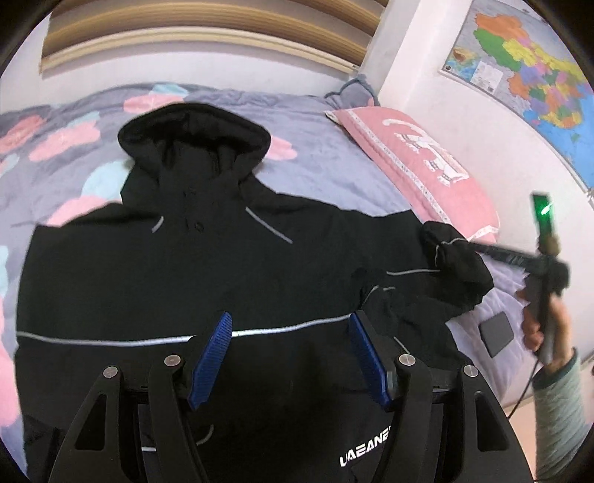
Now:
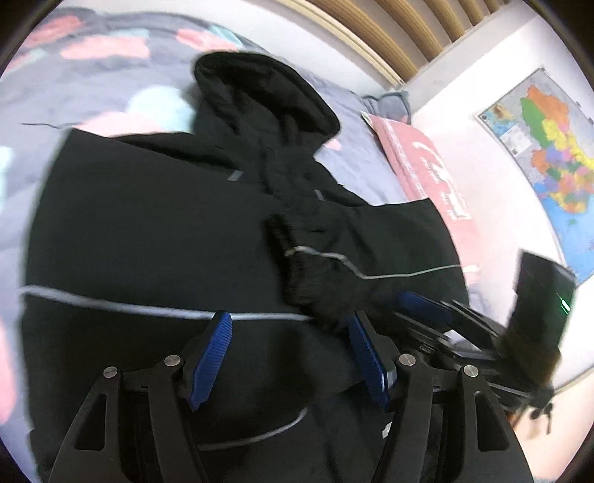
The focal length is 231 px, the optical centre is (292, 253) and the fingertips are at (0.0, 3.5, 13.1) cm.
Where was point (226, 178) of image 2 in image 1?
[151, 228]
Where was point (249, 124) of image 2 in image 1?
[174, 171]
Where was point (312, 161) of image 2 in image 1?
[249, 181]
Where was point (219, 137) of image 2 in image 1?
[145, 194]
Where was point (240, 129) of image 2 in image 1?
[160, 181]
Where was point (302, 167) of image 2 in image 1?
[231, 192]
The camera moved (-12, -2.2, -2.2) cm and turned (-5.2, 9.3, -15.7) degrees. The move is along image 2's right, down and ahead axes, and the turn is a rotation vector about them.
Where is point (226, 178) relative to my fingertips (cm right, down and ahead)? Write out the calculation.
Same point in image 1: (151, 228)
Lens distortion: too large to triangulate
Depth ≈ 22.0 cm
Right of the camera ≈ -6.7 cm
Down from the camera ≈ -7.6 cm
Offset = (right, down, depth) - fingertips = (-6.7, -7.6, 22.0) - (0.0, 3.5, 13.1) = (-6.7, -11.1, 8.9) cm
Between the fingers? no
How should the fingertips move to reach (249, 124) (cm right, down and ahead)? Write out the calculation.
Same point in image 1: (174, 171)
Lens distortion: too large to triangulate
Depth ≈ 26.5 cm
Right of the camera ≈ -5.7 cm
Down from the camera ≈ -16.9 cm
Offset = (right, down, depth) - fingertips = (-5.7, -16.9, 26.5) - (0.0, 3.5, 13.1) = (-5.7, -20.4, 13.4) cm
Between the fingers? no
